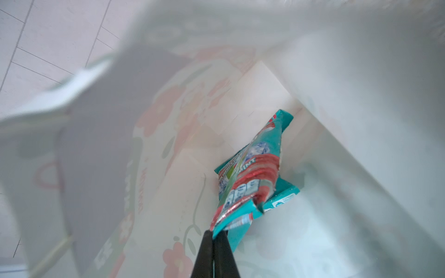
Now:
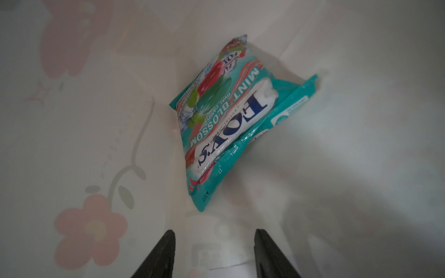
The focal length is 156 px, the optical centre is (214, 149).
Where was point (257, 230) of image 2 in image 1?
moved
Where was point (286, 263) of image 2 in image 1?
on the gripper
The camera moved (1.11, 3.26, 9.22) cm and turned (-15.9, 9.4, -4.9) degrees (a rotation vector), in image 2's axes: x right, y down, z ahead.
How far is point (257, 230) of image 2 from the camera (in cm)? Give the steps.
Match in image 1: it moved, so can't triangulate
Estimated depth: about 8.9 cm
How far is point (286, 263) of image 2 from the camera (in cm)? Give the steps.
Match in image 1: it moves with the camera, so can't triangulate
Estimated depth: about 6.6 cm
